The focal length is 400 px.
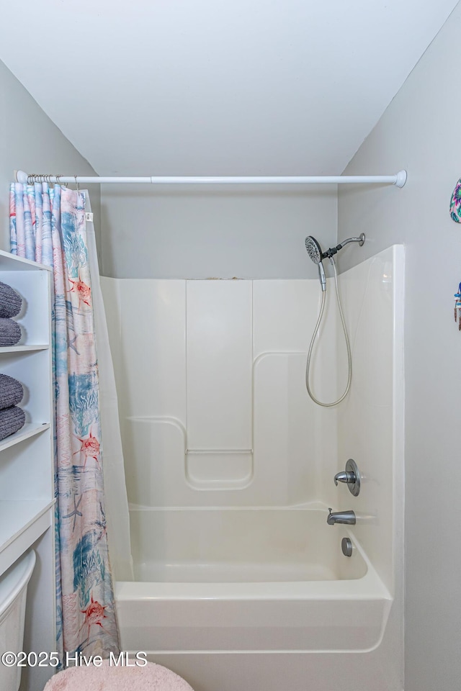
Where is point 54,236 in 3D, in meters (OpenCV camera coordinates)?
(-0.63, -0.39, 1.43)

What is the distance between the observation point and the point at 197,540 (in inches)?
94.2

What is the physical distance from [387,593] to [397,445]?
569 millimetres

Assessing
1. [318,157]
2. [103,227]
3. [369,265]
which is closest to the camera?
[369,265]

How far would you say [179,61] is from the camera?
1365 mm

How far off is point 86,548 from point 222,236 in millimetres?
1830

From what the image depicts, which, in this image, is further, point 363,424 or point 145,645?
point 363,424

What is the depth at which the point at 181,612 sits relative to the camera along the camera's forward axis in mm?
1501

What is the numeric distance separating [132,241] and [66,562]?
1.80 m

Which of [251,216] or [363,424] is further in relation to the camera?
[251,216]

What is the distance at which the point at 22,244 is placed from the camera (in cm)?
141

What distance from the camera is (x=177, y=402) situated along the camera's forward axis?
7.97 ft

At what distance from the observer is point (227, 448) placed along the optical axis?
244cm

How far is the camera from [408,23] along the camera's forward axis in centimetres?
120

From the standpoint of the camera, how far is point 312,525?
2379 mm

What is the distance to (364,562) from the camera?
1747 mm

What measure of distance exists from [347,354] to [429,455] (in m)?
0.87

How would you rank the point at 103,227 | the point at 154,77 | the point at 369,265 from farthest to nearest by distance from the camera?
the point at 103,227 > the point at 369,265 > the point at 154,77

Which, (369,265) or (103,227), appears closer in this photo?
(369,265)

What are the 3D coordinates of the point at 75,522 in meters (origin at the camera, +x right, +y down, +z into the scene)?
(-0.57, 0.66, 1.48)

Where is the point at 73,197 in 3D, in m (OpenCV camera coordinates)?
(-0.58, -0.55, 1.49)

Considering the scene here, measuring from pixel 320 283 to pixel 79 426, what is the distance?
1.59 metres

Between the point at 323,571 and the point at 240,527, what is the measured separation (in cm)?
53
